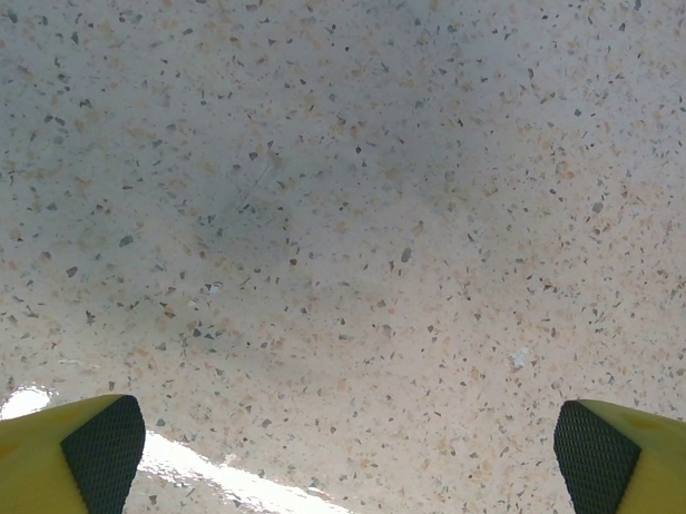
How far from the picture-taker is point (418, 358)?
6.41 inches

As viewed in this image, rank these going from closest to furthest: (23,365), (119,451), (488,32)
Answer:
(119,451) → (23,365) → (488,32)

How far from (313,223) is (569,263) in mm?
106

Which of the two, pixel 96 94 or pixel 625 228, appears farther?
pixel 625 228

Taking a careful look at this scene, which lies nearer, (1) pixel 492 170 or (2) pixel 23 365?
(2) pixel 23 365

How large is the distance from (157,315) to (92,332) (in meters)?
0.020

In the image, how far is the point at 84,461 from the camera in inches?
2.94

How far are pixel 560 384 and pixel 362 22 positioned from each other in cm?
16.0

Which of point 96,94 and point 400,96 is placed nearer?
point 96,94

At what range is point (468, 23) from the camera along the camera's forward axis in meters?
0.161

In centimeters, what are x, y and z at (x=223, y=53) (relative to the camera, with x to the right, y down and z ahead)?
(-4.0, -6.7, 14.3)

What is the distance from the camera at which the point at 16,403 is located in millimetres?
134

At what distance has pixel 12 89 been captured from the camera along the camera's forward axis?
0.427 feet

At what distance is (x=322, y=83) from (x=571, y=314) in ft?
0.439

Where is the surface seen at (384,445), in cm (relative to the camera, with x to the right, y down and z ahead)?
(1.6, 7.1, 16.1)

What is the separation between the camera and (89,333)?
13.8cm

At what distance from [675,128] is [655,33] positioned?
40mm

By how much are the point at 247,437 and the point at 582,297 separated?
14.3 centimetres

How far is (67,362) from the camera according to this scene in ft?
0.449

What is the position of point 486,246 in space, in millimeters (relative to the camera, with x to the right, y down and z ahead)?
(55, -4, 167)

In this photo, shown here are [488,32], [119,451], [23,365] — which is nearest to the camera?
[119,451]

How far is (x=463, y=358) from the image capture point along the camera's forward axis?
167mm

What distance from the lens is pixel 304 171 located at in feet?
0.493
